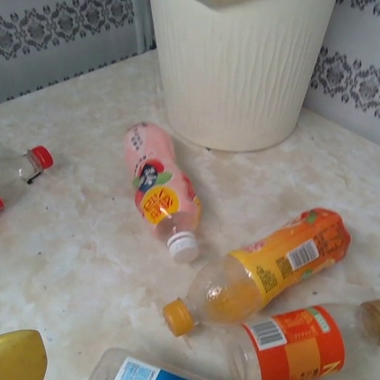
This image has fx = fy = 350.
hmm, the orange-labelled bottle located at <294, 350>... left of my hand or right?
Right
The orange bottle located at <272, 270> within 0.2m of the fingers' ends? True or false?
False
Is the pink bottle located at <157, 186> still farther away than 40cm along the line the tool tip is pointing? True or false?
False
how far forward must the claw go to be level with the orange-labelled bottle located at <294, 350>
0.130m
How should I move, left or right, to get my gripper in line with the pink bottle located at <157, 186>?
Left
